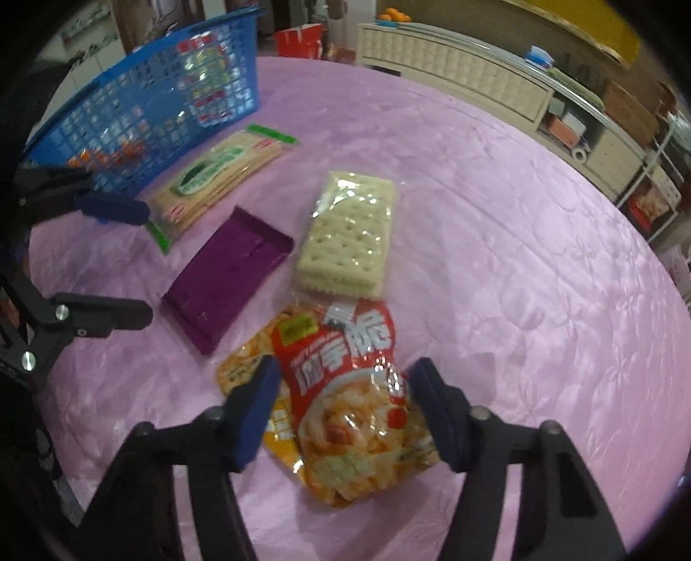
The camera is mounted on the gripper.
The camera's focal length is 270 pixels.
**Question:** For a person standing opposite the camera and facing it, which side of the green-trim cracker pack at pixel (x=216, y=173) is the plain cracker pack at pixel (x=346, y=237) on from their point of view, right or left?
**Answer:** left

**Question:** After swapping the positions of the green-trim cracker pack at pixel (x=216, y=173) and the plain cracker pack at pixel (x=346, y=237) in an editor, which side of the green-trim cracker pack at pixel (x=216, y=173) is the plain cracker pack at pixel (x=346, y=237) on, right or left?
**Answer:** left

